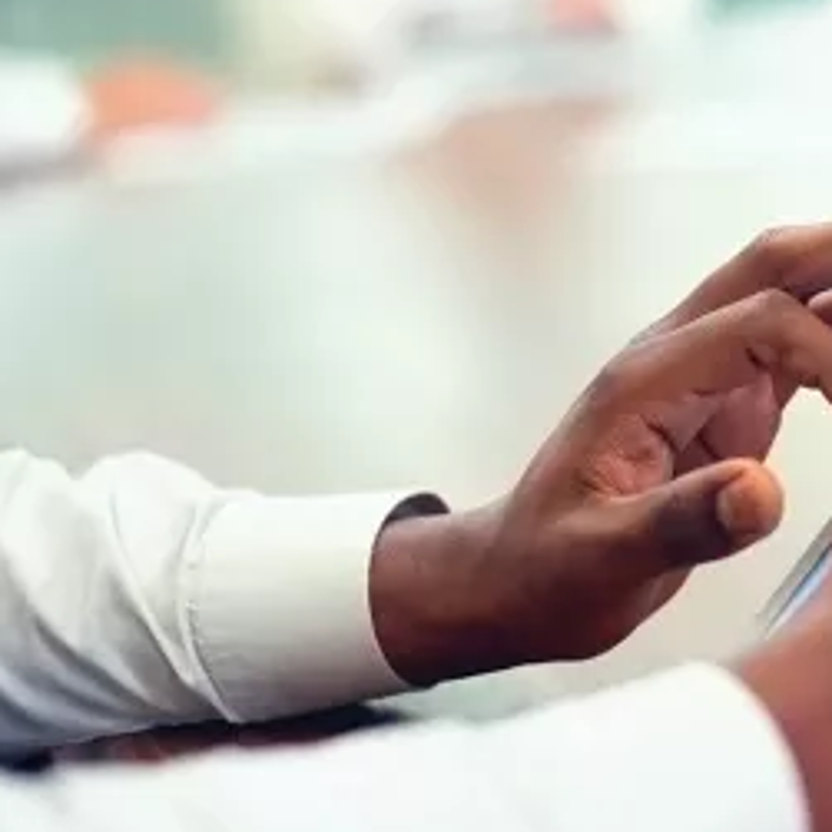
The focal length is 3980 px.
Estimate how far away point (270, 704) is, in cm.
159.6
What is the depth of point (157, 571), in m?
1.61
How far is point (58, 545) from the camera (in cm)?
162.9
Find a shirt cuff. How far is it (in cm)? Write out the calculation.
Position in the image: (290, 604)
Opposite edges: (253, 724), (323, 498)
Span in the image = √((323 − 253)² + (724 − 498)²) = 237 px
Actual span ≈ 9.5 cm
Distance = focal length × actual span ÷ span in the image = 3980 × 9.5 ÷ 237 = 159.5 cm
